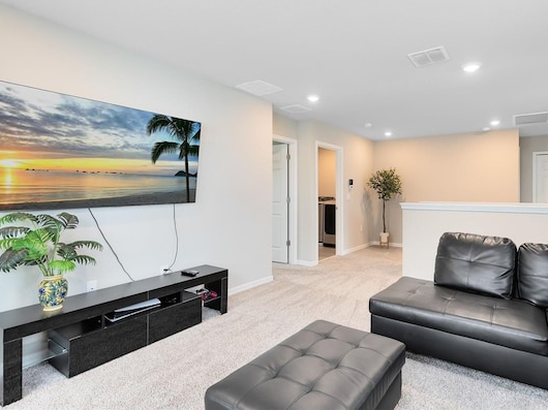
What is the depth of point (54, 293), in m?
2.152
